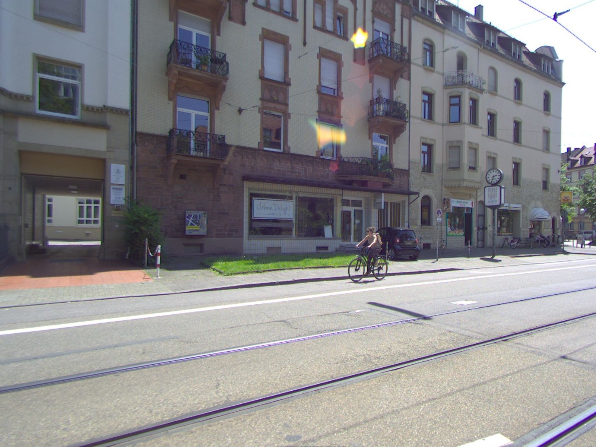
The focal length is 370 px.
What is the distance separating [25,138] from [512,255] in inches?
952

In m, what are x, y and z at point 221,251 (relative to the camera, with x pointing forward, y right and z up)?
(17.43, -3.57, -1.25)

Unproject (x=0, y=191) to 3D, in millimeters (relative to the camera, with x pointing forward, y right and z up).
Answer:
(13278, -10302, 1071)

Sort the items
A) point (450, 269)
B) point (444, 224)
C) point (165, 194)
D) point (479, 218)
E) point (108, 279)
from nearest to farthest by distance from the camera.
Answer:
point (108, 279) < point (450, 269) < point (165, 194) < point (444, 224) < point (479, 218)

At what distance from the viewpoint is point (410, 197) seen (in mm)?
24089

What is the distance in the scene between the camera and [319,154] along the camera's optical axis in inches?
813

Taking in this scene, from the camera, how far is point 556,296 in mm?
7962

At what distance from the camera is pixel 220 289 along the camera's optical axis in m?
9.07

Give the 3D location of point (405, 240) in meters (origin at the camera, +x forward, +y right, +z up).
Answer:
(17.55, 5.25, -0.77)

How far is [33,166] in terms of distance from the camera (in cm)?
1447

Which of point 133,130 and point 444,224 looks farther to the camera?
point 444,224

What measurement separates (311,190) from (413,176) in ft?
27.0

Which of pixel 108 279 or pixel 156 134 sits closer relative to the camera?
pixel 108 279

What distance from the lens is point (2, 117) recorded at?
43.7 ft

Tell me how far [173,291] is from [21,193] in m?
9.89

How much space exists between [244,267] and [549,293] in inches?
334

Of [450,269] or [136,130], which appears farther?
[136,130]

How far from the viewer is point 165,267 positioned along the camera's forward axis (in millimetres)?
11990

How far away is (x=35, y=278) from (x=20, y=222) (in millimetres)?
6169

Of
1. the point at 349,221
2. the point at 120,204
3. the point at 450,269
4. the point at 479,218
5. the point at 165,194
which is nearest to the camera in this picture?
the point at 450,269

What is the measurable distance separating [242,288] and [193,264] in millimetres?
4593

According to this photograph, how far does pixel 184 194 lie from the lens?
1666 cm

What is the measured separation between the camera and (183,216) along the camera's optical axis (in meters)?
16.3
